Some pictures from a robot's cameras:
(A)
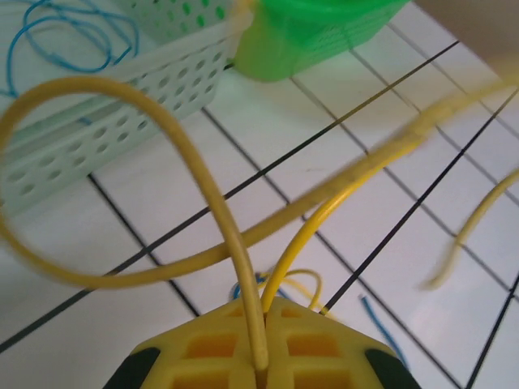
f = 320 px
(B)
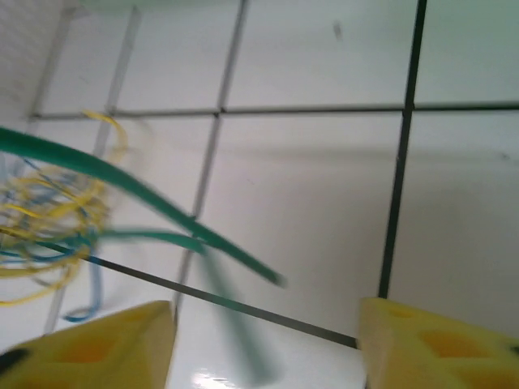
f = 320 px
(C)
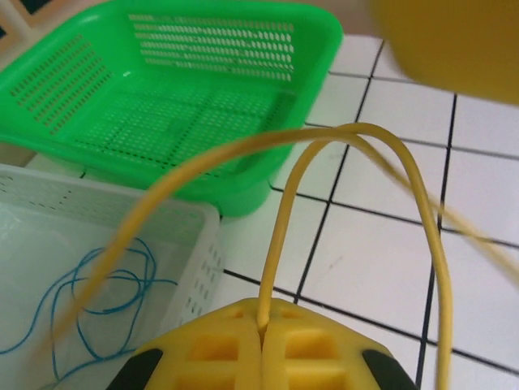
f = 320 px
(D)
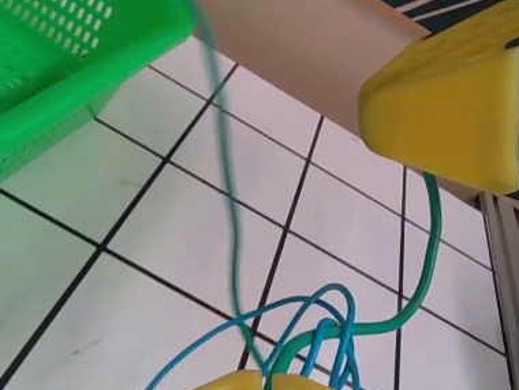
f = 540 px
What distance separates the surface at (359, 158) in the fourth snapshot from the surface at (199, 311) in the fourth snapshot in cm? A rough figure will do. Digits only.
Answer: 28
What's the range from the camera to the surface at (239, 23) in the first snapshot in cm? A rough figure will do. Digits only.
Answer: 19
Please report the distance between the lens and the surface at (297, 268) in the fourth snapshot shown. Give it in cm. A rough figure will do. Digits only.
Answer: 37
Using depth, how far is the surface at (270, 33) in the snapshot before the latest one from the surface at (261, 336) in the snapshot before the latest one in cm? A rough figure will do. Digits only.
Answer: 38
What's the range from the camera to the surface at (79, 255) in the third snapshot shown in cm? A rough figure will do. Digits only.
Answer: 33
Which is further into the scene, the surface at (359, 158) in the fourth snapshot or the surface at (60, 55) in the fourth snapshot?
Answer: surface at (359, 158) in the fourth snapshot
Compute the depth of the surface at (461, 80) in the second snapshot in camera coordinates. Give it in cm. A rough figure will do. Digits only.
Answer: 13
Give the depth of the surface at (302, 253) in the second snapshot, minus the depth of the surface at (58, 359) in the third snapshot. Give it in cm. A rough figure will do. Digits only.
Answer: -13
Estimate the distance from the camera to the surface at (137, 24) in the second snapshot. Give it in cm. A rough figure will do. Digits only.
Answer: 24
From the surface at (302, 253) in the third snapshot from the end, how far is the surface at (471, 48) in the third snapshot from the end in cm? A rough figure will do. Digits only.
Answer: 11
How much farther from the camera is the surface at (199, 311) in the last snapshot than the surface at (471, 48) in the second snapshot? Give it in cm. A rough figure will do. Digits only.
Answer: 18
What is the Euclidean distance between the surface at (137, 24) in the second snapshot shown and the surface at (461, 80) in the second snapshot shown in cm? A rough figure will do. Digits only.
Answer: 22
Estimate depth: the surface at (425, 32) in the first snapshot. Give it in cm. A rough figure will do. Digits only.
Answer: 42
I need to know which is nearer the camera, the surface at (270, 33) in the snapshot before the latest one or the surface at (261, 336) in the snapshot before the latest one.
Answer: surface at (261, 336) in the snapshot before the latest one
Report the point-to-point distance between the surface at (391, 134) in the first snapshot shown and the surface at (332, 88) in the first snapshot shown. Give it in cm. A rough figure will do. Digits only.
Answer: 7
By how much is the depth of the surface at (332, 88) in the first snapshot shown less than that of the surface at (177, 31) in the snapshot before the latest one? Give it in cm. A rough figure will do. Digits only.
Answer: 12
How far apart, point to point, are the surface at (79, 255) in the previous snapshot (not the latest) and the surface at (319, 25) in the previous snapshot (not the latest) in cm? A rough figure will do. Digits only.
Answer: 35
